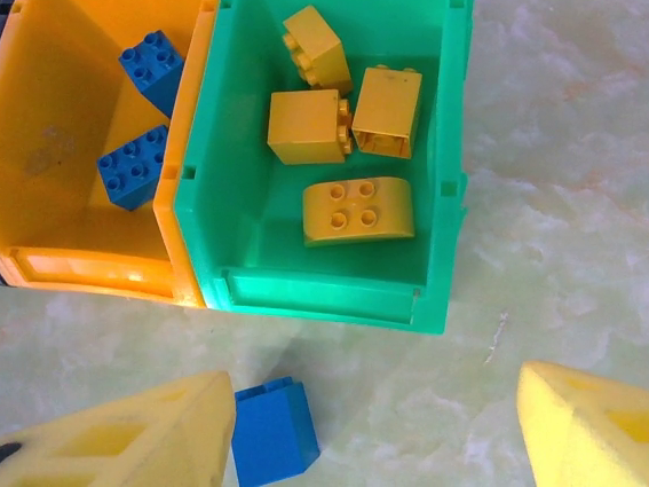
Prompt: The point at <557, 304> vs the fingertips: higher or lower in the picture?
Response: higher

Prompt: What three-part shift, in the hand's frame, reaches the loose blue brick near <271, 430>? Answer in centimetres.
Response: left: 4.6 cm, down: 10.8 cm, forward: 7.7 cm

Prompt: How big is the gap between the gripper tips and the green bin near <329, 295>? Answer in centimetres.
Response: around 12.0 cm

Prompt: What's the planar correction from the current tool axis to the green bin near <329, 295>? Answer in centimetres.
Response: left: 1.9 cm, down: 5.2 cm

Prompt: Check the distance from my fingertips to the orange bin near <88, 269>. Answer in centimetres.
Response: around 20.4 cm

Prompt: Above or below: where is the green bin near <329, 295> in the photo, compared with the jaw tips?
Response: above

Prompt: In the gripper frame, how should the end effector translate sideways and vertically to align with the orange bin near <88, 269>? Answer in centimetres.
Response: left: 14.8 cm, down: 5.3 cm

